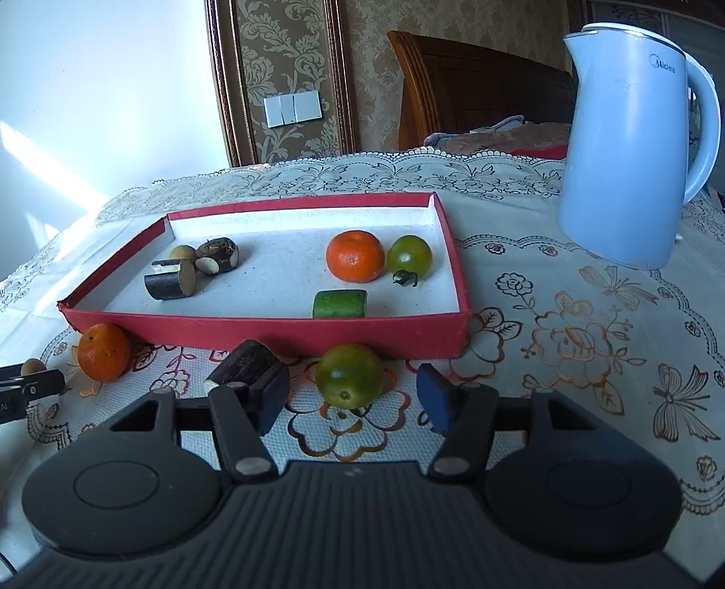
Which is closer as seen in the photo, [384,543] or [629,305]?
[384,543]

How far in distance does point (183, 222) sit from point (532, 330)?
37.7 cm

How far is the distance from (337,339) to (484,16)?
71.42 inches

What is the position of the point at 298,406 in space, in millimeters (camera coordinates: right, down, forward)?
(-29, 65, 174)

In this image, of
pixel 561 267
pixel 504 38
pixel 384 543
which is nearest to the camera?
pixel 384 543

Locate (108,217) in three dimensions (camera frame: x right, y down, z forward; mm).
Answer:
(-491, -140, 542)

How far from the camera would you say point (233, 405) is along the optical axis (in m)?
0.081

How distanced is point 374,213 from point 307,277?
0.351 ft

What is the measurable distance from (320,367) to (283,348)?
46 millimetres

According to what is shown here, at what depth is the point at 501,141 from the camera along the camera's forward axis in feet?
3.395

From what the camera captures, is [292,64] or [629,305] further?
[292,64]

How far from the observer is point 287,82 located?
84.1cm

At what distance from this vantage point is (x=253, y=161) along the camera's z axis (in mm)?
890

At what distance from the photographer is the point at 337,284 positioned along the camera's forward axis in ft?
0.854

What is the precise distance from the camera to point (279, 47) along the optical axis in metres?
0.776

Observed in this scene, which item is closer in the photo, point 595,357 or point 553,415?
point 553,415

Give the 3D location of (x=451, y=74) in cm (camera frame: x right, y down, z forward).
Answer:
(38.4, -82.6, 108.9)

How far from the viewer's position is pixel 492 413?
75mm

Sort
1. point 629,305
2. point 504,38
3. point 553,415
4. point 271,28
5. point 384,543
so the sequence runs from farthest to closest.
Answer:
point 504,38, point 271,28, point 629,305, point 553,415, point 384,543

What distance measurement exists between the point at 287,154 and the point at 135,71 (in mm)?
534

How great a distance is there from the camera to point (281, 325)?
0.180m

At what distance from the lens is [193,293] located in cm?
27.2

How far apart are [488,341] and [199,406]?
0.170 meters
